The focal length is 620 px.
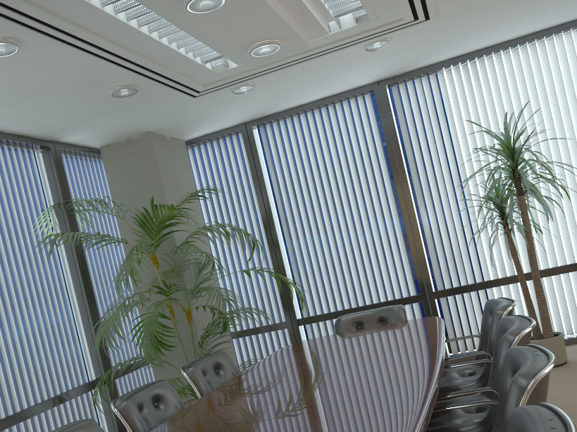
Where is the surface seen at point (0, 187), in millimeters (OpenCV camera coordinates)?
(-2407, -234, 5239)

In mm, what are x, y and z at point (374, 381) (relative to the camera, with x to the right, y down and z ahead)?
(433, 835, 3070)

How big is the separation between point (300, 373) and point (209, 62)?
249 centimetres

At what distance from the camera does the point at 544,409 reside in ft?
5.82

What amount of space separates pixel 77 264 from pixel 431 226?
3.57 meters

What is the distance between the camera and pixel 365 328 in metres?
5.06

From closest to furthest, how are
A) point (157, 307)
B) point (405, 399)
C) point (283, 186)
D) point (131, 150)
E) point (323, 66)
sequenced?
point (405, 399)
point (157, 307)
point (323, 66)
point (131, 150)
point (283, 186)

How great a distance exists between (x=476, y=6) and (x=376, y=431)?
384 centimetres

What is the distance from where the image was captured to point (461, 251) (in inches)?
254

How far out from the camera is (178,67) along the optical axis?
477cm

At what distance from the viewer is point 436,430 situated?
3095 millimetres

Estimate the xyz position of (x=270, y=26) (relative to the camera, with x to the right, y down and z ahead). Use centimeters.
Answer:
(-11, -115, 389)

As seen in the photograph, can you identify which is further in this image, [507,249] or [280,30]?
[507,249]

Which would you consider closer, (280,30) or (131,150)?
(280,30)

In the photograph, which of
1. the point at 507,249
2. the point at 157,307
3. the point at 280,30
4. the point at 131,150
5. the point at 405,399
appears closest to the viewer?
the point at 405,399

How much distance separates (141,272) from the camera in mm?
6435

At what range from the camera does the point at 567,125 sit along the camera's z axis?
6.16 metres

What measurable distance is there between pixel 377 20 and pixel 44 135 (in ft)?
10.1

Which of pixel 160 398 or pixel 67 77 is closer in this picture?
pixel 160 398

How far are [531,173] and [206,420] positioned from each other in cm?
392

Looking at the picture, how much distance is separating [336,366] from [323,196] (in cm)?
331

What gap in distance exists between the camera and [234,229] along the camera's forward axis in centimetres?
512

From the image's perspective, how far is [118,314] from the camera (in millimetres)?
4856
